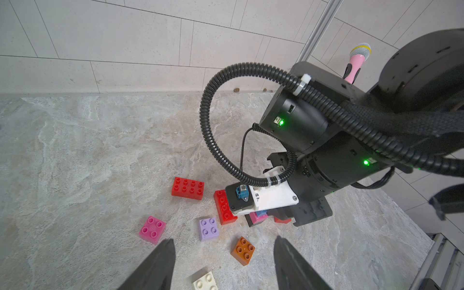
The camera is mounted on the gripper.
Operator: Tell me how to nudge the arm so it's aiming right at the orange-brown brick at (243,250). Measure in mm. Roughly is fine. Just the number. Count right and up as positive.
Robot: [33, -186]
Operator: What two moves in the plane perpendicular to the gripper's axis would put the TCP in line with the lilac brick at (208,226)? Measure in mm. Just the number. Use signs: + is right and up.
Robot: [-30, -157]
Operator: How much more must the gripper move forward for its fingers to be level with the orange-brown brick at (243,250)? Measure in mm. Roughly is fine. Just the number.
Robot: 119
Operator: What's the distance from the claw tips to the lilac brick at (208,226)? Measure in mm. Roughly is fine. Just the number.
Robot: 215
